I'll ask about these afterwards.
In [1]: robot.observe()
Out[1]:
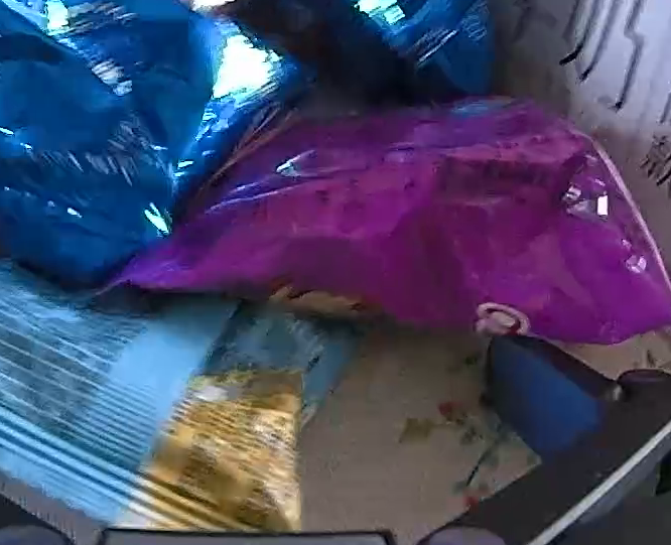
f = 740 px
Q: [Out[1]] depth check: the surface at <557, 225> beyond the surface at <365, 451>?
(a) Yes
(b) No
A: b
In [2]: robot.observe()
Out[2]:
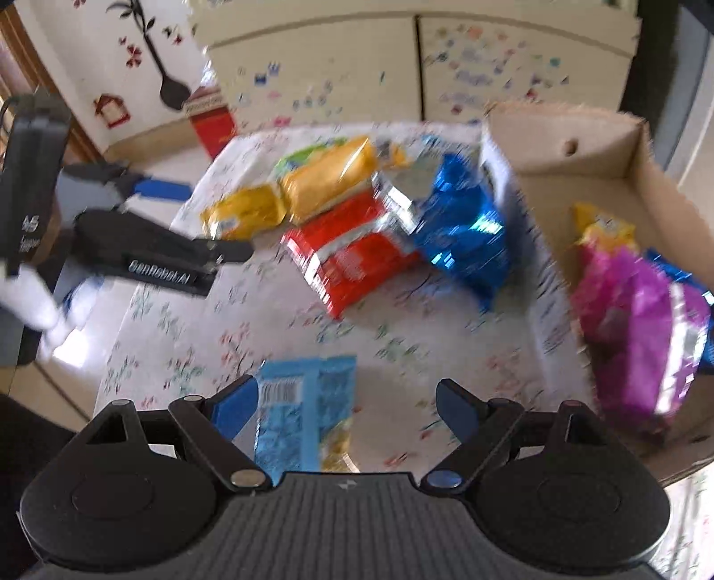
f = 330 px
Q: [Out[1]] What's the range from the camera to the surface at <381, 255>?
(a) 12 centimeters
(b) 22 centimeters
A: a
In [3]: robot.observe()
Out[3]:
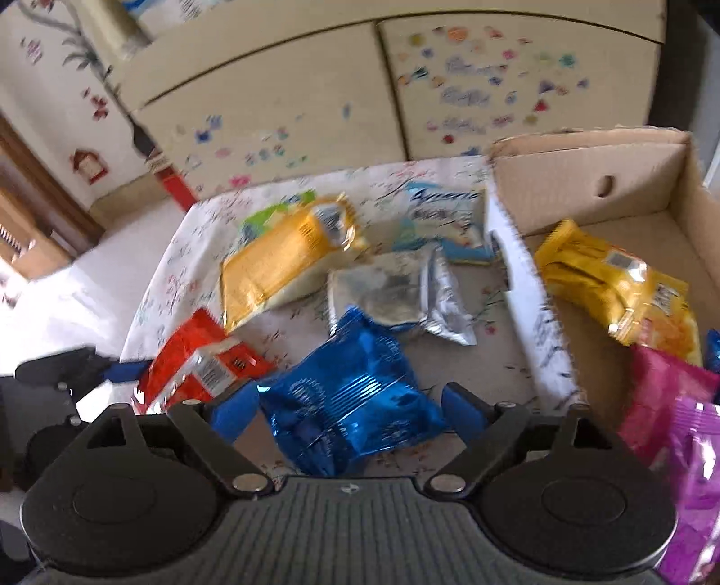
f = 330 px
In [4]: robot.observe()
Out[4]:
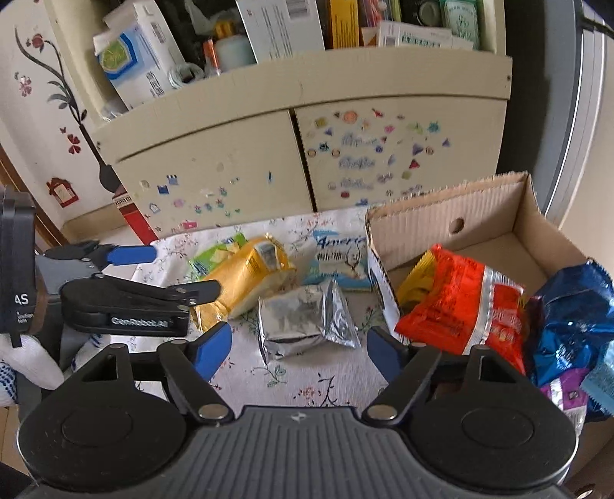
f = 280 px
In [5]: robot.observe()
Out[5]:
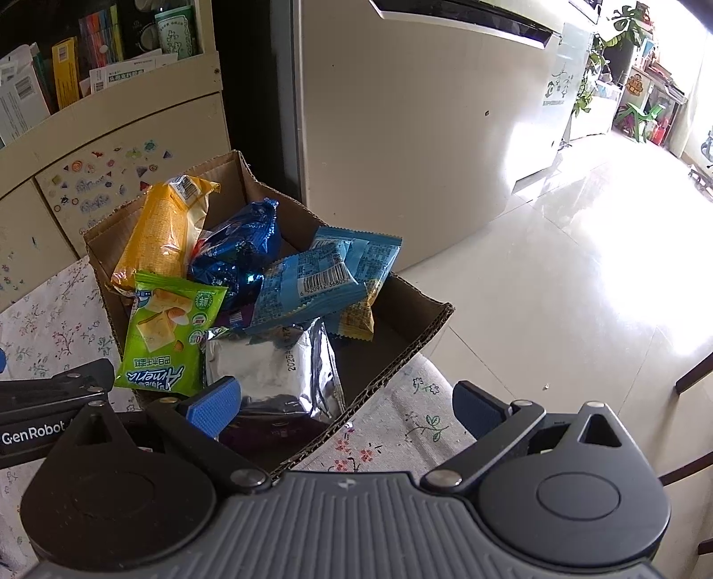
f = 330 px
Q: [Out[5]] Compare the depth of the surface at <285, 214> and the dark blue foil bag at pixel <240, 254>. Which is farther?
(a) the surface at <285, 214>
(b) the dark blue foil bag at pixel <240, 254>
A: a
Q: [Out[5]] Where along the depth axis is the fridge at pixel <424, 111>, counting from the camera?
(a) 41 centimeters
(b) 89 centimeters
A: a
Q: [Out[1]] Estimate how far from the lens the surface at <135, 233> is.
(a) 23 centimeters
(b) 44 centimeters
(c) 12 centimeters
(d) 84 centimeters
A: c
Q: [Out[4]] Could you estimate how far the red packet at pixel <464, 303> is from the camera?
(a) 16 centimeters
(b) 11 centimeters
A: a
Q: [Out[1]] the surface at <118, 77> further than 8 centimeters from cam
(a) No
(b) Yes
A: b
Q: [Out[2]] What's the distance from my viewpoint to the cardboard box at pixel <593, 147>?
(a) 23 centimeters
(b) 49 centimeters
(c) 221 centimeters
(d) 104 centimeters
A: a
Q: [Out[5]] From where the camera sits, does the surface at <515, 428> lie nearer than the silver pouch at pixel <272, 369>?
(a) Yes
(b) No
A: a
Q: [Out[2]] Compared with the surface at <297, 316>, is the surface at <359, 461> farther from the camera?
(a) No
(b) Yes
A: a
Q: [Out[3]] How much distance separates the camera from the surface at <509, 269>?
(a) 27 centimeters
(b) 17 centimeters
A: b
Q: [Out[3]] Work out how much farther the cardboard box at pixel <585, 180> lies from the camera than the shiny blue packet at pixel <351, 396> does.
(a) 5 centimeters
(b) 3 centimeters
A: b
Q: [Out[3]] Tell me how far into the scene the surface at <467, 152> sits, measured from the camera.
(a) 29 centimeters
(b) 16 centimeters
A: a
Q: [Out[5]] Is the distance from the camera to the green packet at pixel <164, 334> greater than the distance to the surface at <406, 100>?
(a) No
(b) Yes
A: a
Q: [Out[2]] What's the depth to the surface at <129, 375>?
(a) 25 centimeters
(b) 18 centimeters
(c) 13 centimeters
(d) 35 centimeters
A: a
